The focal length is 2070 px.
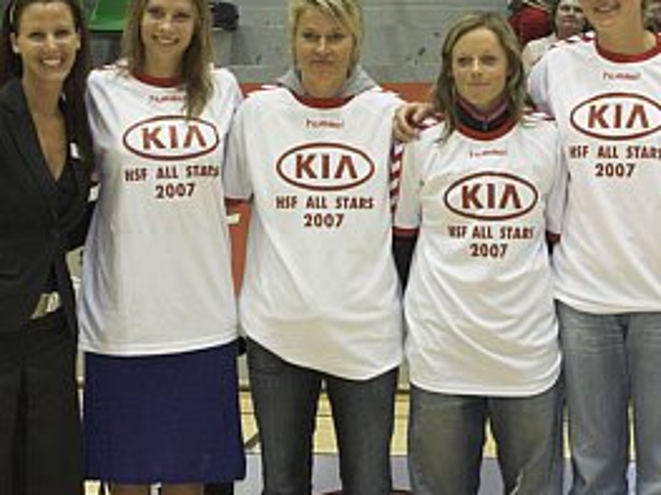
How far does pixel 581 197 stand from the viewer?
15.5 ft

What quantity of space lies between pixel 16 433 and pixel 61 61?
854mm

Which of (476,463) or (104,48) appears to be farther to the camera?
(104,48)

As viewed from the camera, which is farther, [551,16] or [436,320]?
[551,16]

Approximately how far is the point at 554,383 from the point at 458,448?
28 centimetres

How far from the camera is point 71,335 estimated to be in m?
4.83

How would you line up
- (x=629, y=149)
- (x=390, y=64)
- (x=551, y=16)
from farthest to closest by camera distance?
1. (x=390, y=64)
2. (x=551, y=16)
3. (x=629, y=149)

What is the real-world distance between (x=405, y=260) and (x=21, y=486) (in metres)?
1.05

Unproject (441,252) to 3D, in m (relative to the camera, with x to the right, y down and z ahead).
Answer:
(0.26, 0.01, 4.79)

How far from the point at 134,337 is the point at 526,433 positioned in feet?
3.11

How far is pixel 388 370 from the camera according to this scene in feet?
16.0

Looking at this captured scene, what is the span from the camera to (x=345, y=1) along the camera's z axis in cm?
485

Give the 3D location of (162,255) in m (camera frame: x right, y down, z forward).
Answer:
(-0.39, 0.02, 4.87)

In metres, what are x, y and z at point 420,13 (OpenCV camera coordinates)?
(0.49, -1.25, 11.16)

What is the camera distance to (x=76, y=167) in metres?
4.79

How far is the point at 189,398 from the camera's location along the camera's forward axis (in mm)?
4934

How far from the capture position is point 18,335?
4.73 metres

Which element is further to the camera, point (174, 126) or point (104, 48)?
point (104, 48)

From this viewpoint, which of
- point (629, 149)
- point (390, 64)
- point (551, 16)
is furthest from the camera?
point (390, 64)

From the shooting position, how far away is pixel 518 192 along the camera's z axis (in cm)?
473

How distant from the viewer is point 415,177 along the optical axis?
4840mm

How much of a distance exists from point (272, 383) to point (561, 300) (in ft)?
2.37

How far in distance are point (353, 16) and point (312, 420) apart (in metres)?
0.99
